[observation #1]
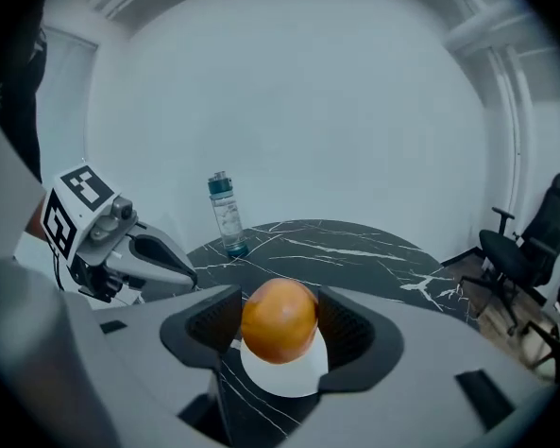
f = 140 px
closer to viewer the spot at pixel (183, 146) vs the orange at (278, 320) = orange at (278, 320)
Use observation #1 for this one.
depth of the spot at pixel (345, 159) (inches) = 25.5
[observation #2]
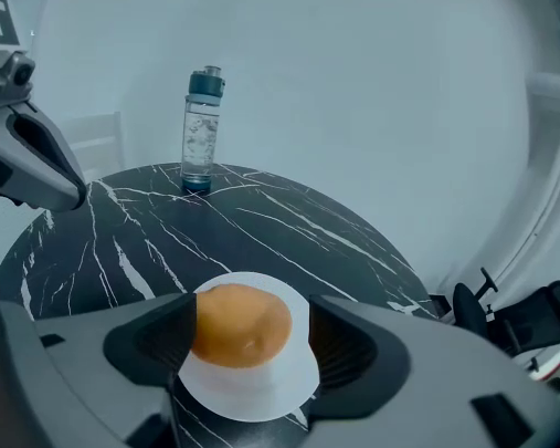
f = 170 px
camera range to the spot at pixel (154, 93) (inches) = 17.8
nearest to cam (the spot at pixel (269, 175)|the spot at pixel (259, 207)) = spot at pixel (259, 207)
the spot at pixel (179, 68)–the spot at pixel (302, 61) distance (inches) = 18.8
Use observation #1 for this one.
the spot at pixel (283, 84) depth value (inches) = 20.7
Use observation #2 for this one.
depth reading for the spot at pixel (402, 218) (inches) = 32.0
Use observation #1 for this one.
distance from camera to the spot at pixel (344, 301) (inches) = 2.7
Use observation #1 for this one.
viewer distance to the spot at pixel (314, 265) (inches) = 13.5
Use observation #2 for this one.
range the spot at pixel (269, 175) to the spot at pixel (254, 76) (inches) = 15.1
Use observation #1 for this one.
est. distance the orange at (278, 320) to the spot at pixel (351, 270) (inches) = 11.2
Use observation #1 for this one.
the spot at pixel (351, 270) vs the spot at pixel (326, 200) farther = spot at pixel (326, 200)
